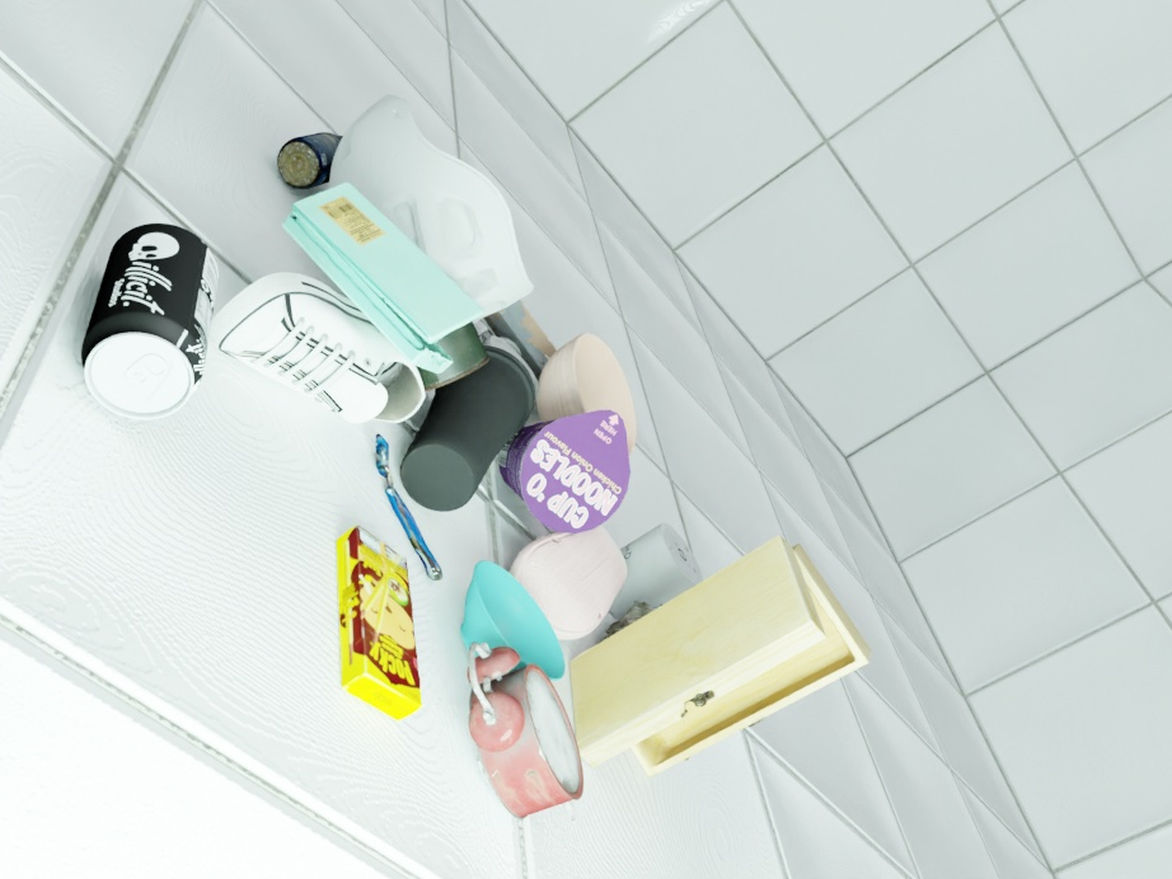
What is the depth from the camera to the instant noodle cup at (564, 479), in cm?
124.0
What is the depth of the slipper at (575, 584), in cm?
120.6
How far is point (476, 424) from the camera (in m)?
1.102
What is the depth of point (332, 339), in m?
0.944
